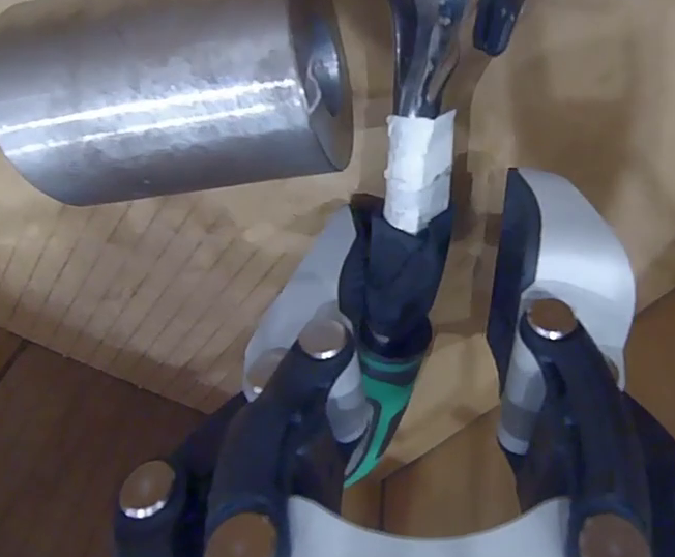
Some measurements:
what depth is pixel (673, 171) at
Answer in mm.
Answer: 114 mm
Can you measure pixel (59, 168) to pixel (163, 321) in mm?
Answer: 86 mm
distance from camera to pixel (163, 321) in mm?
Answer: 172 mm
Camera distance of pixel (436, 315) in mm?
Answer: 159 mm
